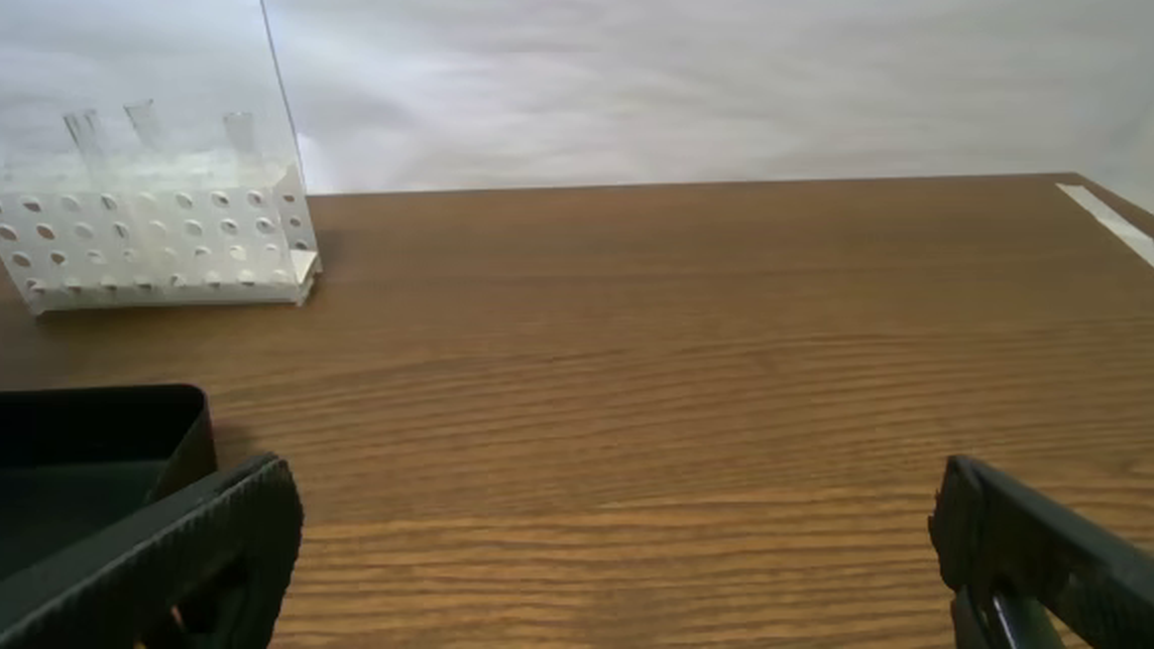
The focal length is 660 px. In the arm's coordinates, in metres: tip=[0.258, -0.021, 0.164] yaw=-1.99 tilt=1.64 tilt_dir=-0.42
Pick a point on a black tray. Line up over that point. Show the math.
Black tray: at (85, 454)
Where the gripper would land: below the picture
Gap right in the picture: about -0.269 m
Gap up in the picture: about 0.147 m
Picture right, in the arm's axes = (cos(yaw), sin(yaw)) = (cos(-1.99), sin(-1.99)) = (-0.407, -0.913)
Picture up, in the arm's axes = (-sin(yaw), cos(yaw)) = (0.913, -0.407)
Move = gap right * picture right + gap up * picture up = -0.269 * (-0.407, -0.913) + 0.147 * (0.913, -0.407) = (0.244, 0.186) m
Goal = tip + move = (0.258, -0.021) + (0.244, 0.186) = (0.502, 0.165) m
Length of the move = sqrt(0.244^2 + 0.186^2) = 0.307 m
Lined up before the move (within 0.02 m)? 0.307 >= 0.02, so no
